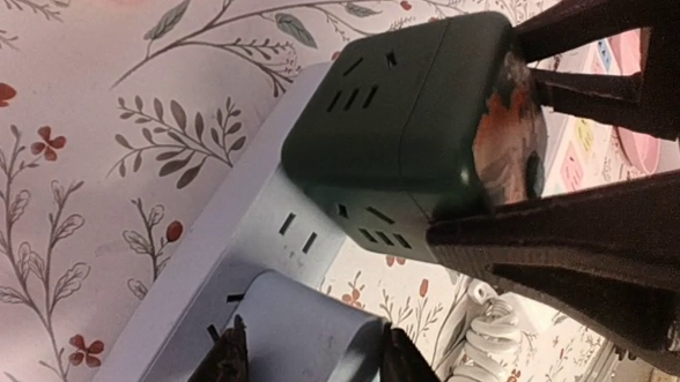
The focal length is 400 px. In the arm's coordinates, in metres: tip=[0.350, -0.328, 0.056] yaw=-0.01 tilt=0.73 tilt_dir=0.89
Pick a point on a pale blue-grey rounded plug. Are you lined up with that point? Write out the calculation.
Pale blue-grey rounded plug: pixel (305, 319)
Spot straight below the gripper: (314, 346)
Error right in the image ≈ -0.002 m
Error up in the image ≈ 0.008 m
Image right, in the arm's axes = (cos(yaw), sin(yaw)) = (cos(-0.01), sin(-0.01)) = (1.000, -0.010)
Image up, in the arm's axes = (-sin(yaw), cos(yaw)) = (0.010, 1.000)
Move = error right * image right + error up * image up = -0.002 * (1.000, -0.010) + 0.008 * (0.010, 1.000) = (-0.002, 0.008) m
Target = tip + move = (0.350, -0.328) + (-0.002, 0.008) = (0.348, -0.320) m
Length of the move = sqrt((-0.002)^2 + 0.008^2) = 0.008 m
Lined up (within 0.02 m)? 0.008 < 0.02, so yes
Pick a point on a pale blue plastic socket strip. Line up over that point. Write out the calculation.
Pale blue plastic socket strip: pixel (205, 269)
Spot straight below the gripper: (314, 346)
Error right in the image ≈ -0.022 m
Error up in the image ≈ 0.019 m
Image right, in the arm's axes = (cos(yaw), sin(yaw)) = (cos(-0.01), sin(-0.01)) = (1.000, -0.010)
Image up, in the arm's axes = (-sin(yaw), cos(yaw)) = (0.010, 1.000)
Move = error right * image right + error up * image up = -0.022 * (1.000, -0.010) + 0.019 * (0.010, 1.000) = (-0.022, 0.019) m
Target = tip + move = (0.350, -0.328) + (-0.022, 0.019) = (0.328, -0.309) m
Length of the move = sqrt((-0.022)^2 + 0.019^2) = 0.029 m
Already lined up (within 0.02 m)? 0.029 >= 0.02, so no
